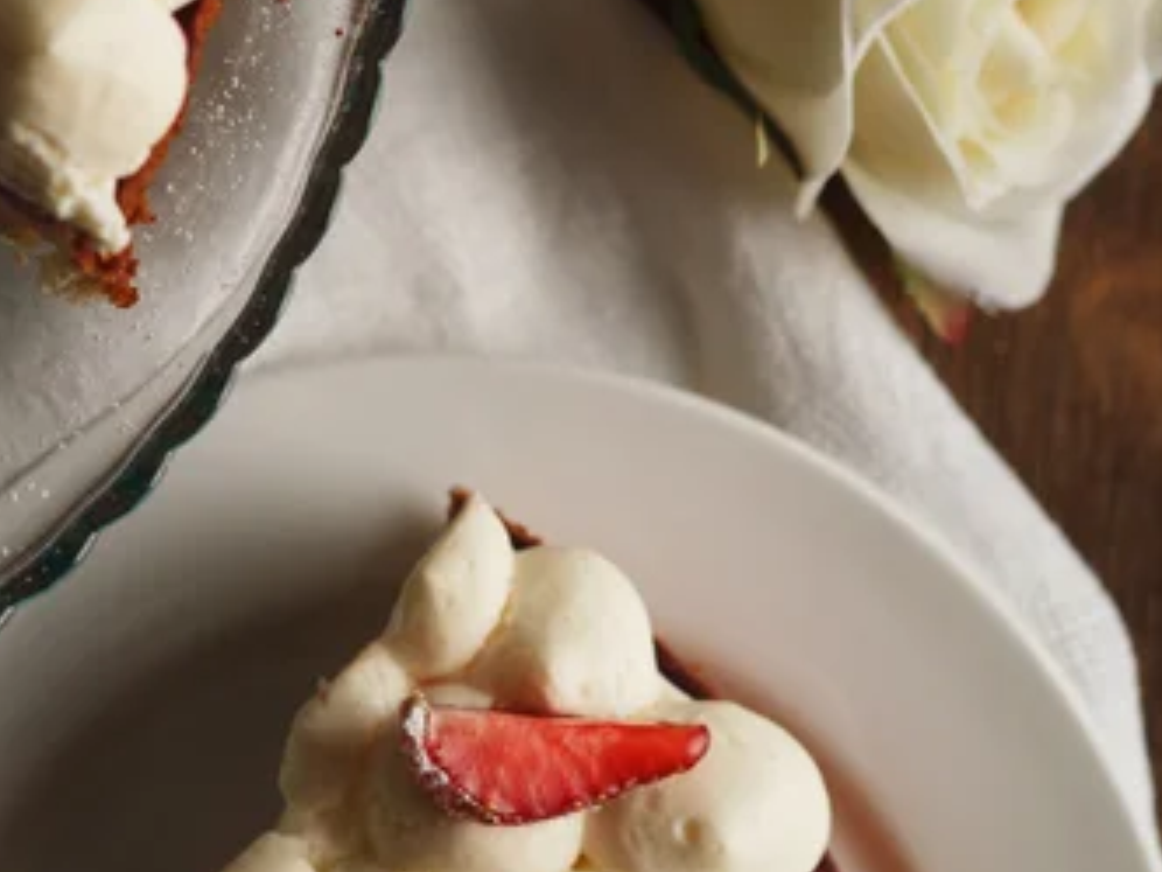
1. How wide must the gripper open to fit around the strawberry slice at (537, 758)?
1.4 cm
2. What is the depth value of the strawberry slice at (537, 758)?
49.2 cm
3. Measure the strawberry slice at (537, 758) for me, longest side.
4.0 cm
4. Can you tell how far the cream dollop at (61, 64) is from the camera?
42.7 cm
